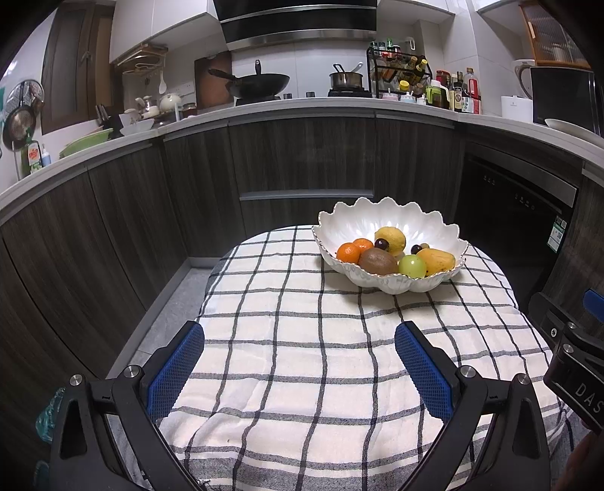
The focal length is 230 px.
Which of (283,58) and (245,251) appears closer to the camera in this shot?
(245,251)

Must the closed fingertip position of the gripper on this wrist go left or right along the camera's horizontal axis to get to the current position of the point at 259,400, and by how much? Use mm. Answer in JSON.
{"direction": "left", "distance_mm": 43}

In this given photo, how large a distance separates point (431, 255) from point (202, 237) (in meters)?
1.091

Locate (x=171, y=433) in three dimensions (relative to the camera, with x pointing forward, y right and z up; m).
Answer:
(0.170, -0.141, -0.194)

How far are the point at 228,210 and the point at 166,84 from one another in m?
1.150

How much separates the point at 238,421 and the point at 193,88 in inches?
68.56

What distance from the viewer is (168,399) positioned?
0.065 metres

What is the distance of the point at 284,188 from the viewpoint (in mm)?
968

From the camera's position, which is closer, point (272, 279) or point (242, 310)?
point (242, 310)

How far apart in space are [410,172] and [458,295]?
2.317 ft

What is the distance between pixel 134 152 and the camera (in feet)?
2.384

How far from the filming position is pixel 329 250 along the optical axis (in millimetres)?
417

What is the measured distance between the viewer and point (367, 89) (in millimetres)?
1095

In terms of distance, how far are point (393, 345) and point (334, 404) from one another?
0.112 metres

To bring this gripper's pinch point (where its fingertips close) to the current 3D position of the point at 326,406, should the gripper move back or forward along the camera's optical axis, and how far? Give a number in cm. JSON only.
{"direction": "forward", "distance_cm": 8.0}

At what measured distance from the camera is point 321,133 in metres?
0.820

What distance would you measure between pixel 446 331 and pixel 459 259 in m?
0.125

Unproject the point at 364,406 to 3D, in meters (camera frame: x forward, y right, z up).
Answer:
(0.204, 0.069, -0.159)

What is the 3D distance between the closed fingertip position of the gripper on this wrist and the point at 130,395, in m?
0.098

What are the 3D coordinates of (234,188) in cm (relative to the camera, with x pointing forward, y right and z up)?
(98.2, -29.2, 30.6)

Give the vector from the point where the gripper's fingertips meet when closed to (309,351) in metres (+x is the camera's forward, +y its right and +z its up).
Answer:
(0.145, 0.013, -0.084)

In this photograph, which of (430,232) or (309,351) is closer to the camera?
(309,351)

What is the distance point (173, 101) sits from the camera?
1098 millimetres

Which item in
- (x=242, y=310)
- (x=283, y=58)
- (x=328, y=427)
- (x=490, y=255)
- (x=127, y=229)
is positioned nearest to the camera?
(x=328, y=427)

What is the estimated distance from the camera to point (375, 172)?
0.880 metres

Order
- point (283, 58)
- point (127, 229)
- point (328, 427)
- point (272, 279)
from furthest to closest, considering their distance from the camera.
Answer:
point (283, 58) → point (127, 229) → point (272, 279) → point (328, 427)

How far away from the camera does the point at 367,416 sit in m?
0.194
